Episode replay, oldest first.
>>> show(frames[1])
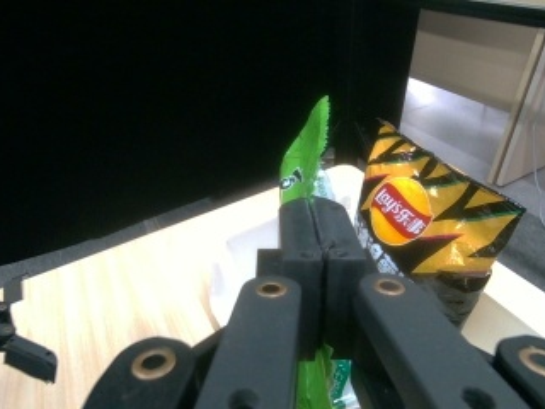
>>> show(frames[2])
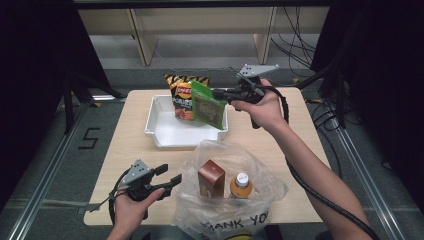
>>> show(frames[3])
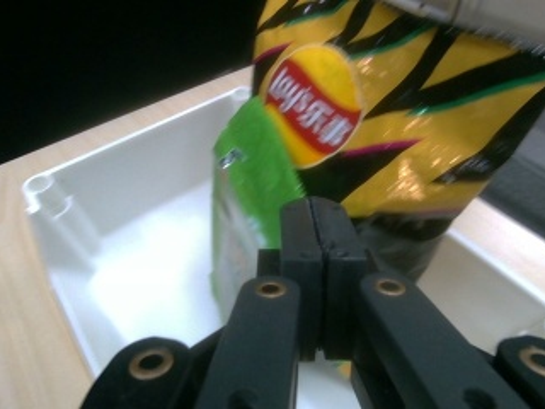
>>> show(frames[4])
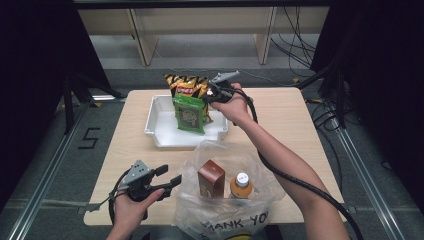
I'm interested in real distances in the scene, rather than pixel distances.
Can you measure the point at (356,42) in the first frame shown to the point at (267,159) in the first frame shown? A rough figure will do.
Just about 2 feet.

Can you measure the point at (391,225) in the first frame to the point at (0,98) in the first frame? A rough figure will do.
Best guess: 4 feet.

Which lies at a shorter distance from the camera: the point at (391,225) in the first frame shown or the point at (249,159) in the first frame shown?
The point at (391,225) in the first frame shown is the nearer one.

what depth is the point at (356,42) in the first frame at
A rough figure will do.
4 feet, roughly.

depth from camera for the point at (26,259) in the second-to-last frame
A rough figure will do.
Approximately 1 foot.

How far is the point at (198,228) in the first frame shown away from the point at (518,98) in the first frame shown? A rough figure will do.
Looks like 5 feet.

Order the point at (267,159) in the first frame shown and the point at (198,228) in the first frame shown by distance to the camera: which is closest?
The point at (198,228) in the first frame shown, I think.

